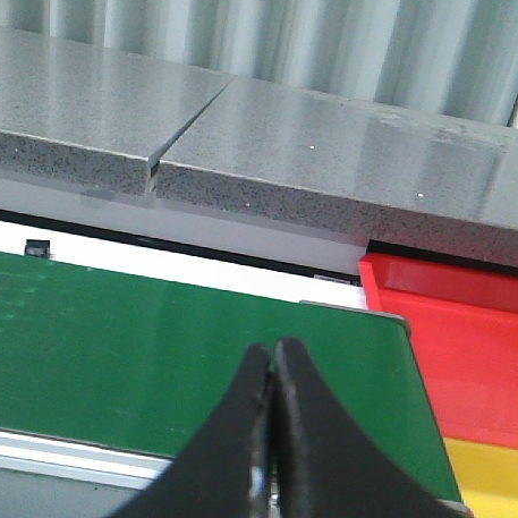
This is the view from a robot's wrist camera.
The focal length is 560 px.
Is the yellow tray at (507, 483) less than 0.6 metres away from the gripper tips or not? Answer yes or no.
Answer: Yes.
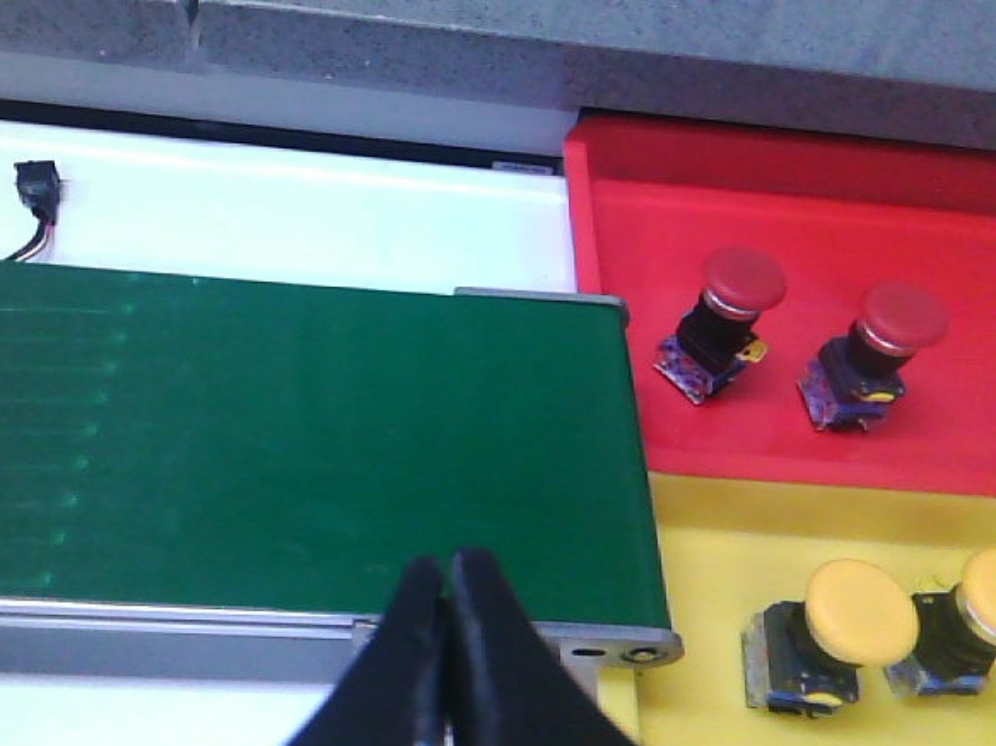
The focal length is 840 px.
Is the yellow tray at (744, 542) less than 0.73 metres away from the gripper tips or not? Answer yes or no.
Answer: Yes.
